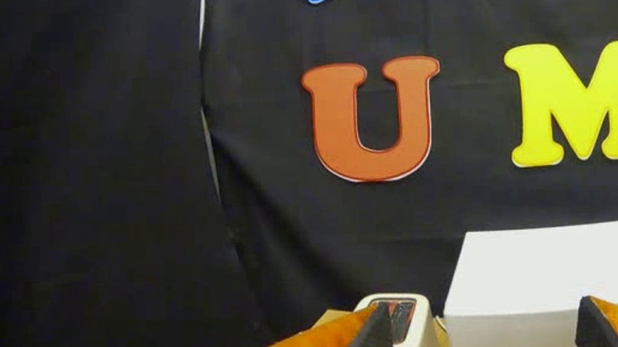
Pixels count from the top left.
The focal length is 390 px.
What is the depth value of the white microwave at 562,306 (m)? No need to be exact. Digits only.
0.31
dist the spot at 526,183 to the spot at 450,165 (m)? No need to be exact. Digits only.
0.17
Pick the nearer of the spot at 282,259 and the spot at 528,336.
spot at 528,336
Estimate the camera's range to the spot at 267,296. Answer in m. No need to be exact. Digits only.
0.97
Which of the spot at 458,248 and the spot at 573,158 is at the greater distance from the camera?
spot at 458,248
